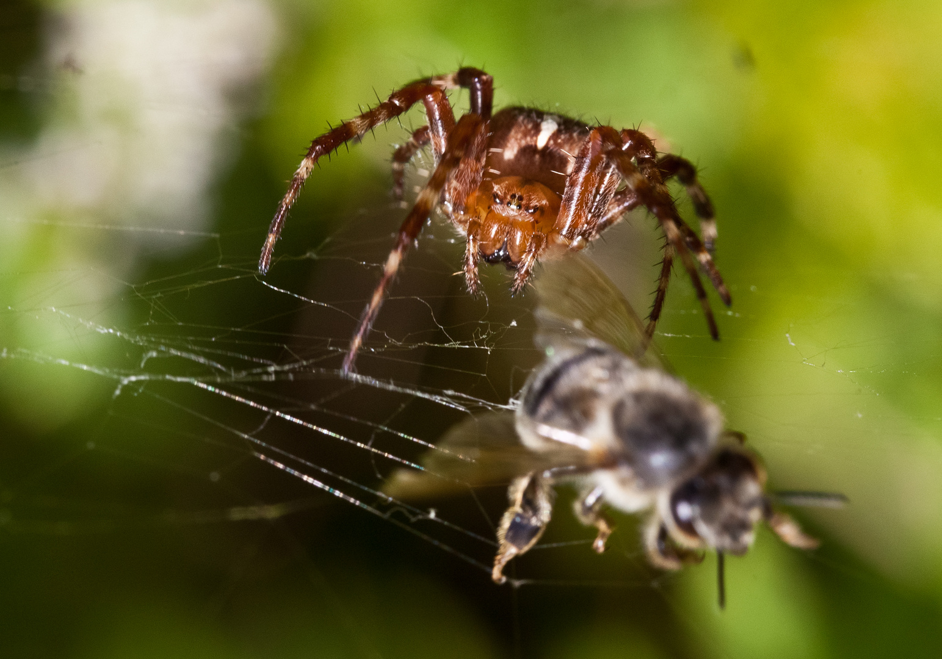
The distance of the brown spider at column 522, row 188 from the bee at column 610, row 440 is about 0.019 meters.
